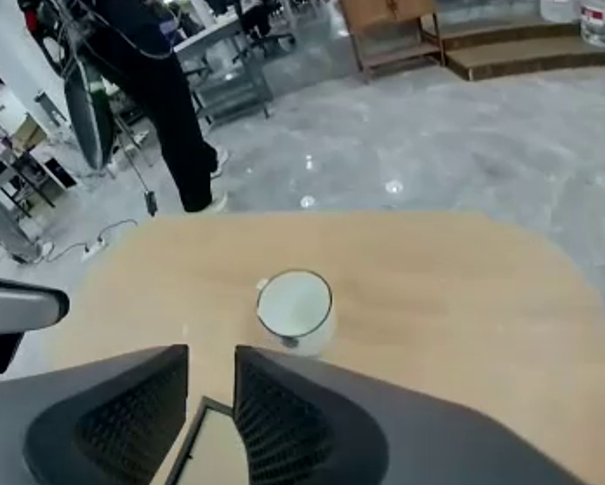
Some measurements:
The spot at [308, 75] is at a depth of 209cm.
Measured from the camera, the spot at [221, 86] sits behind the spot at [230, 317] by 169cm.
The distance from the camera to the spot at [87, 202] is 223cm.
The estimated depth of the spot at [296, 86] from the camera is 215cm.
